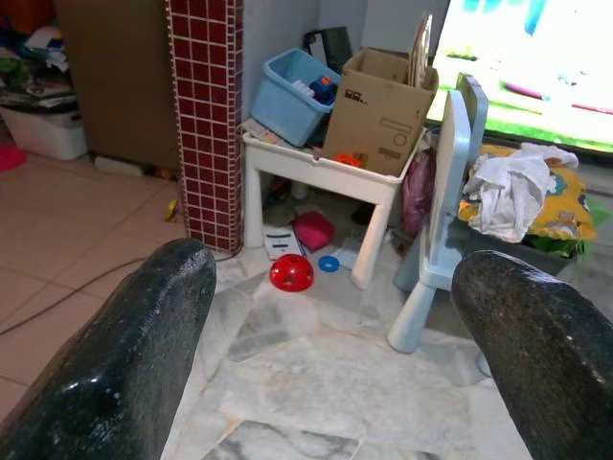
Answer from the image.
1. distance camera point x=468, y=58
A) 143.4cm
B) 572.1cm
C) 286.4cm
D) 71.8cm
A) 143.4cm
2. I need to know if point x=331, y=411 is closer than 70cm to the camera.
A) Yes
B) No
B) No
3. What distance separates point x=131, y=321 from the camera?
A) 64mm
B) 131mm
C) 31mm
A) 64mm
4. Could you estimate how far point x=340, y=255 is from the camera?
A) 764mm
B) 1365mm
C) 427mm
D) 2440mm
B) 1365mm
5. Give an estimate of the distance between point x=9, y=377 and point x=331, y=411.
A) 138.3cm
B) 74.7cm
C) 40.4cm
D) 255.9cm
B) 74.7cm
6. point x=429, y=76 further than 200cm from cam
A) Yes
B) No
B) No
